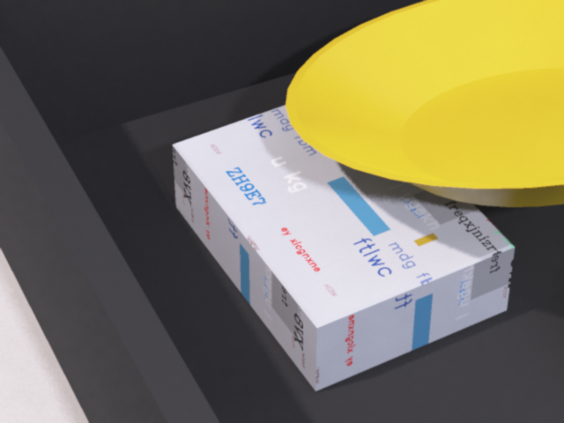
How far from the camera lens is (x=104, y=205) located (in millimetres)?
553

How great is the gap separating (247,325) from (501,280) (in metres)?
0.080

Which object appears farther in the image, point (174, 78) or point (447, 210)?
point (174, 78)

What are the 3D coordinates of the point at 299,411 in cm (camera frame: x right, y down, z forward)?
(0.5, 5.9, 48.6)

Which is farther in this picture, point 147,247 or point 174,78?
point 174,78

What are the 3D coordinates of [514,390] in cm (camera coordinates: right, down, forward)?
(7.0, 5.4, 49.2)

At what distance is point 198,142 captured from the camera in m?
0.532

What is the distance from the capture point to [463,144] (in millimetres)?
513

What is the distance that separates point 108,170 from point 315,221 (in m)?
0.095

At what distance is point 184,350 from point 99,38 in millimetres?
119

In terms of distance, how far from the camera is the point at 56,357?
0.504 m

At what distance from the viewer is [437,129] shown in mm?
525

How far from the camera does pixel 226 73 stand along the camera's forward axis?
592mm

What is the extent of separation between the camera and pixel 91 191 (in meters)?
0.558

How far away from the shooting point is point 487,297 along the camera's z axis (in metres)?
0.506

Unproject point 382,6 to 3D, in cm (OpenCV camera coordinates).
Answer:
(3.7, -7.6, 60.5)

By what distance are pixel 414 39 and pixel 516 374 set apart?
0.130 meters

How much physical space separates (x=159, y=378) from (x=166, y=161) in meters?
0.180

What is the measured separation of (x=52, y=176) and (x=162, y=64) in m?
0.131

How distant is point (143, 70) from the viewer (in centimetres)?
57.4
